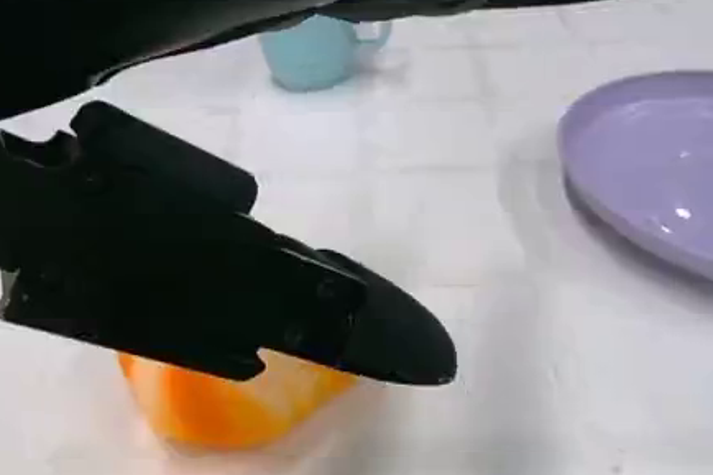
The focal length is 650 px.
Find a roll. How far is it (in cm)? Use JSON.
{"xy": [229, 400], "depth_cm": 22.2}
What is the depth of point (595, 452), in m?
0.231
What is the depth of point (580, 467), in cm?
22.7
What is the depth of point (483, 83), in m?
0.482
